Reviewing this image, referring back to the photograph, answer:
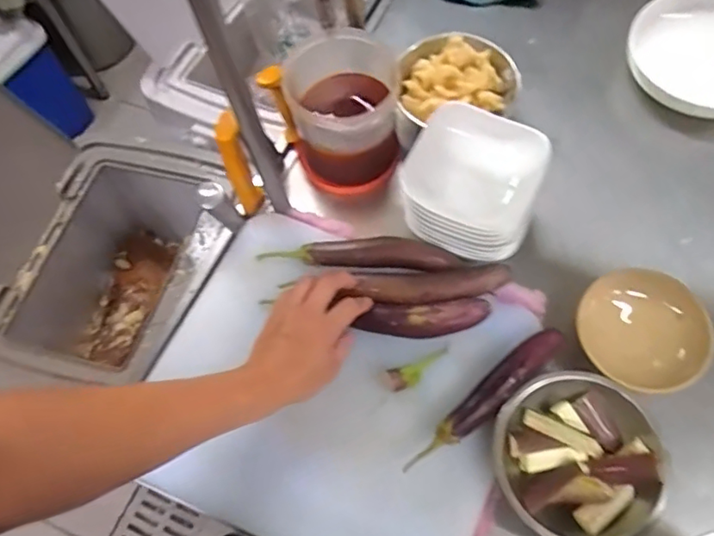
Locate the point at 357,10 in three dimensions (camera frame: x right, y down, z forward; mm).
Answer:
(4, -320, 733)

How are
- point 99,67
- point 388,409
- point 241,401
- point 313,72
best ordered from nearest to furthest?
point 241,401 < point 388,409 < point 313,72 < point 99,67

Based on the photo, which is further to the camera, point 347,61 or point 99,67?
point 99,67

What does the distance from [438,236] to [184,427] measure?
1.130 ft

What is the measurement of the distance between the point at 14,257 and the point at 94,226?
217 mm

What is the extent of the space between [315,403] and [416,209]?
0.803 feet

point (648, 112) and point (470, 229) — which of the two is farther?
point (648, 112)

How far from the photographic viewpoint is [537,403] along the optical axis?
0.608m

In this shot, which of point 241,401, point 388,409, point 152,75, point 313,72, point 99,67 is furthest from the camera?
point 99,67

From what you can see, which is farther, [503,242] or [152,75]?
[152,75]

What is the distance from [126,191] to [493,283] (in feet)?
2.402

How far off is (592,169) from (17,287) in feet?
2.899

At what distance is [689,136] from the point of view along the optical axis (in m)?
0.778

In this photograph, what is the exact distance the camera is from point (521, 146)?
2.157ft

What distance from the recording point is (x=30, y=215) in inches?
37.74

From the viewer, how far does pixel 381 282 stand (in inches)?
25.86

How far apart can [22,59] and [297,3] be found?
38.24 inches

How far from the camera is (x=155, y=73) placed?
3.725 feet

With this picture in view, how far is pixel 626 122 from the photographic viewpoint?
78.4cm

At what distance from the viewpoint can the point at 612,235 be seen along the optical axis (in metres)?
0.712

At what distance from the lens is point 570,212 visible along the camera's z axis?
0.714 meters

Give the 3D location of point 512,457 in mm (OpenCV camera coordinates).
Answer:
(166, 200, 580)

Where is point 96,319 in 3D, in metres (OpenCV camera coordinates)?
(-0.507, 0.103, 1.162)
